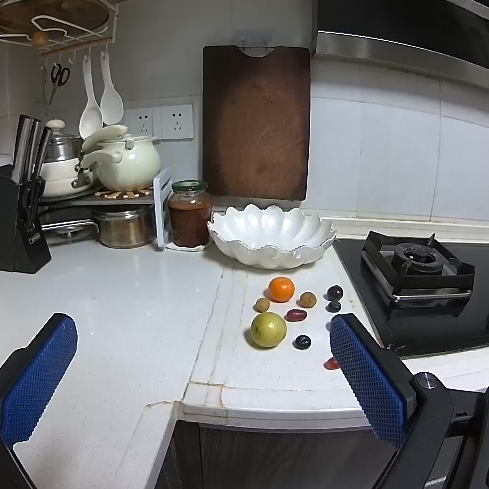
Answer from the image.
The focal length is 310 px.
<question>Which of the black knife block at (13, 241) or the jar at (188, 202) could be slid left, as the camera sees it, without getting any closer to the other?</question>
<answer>the black knife block</answer>
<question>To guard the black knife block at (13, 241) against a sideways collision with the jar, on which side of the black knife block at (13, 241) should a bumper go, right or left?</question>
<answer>right</answer>
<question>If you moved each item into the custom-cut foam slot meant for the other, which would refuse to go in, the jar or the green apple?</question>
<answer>the jar</answer>
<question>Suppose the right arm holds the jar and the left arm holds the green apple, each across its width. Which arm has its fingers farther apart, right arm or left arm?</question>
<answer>right arm</answer>
